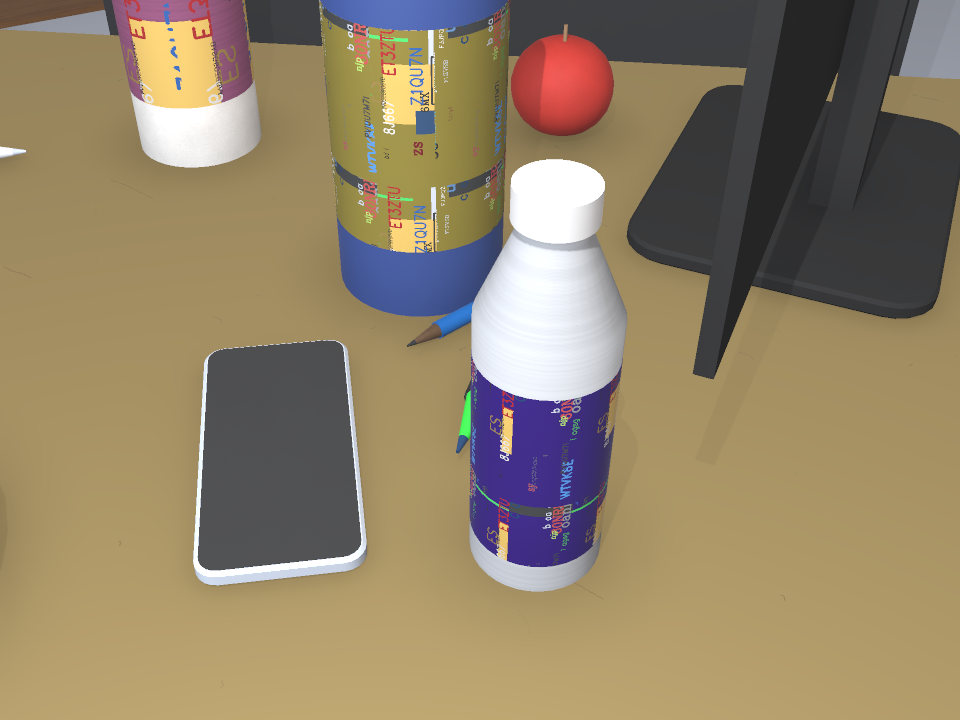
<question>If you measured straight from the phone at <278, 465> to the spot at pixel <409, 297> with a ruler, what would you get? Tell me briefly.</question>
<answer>I get 0.128 meters.</answer>
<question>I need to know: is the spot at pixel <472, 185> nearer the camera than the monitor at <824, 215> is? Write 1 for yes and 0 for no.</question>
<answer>1</answer>
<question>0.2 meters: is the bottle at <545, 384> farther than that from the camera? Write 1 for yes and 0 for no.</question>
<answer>1</answer>
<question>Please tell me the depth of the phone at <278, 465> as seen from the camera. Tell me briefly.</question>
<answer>About 0.484 meters.</answer>
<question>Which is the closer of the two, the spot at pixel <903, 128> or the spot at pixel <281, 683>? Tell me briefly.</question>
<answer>The spot at pixel <281, 683> is in front.</answer>
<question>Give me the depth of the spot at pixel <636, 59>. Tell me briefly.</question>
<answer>I'd say 1.158 meters.</answer>
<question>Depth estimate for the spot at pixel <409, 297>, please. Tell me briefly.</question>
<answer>Somewhere near 0.572 meters.</answer>
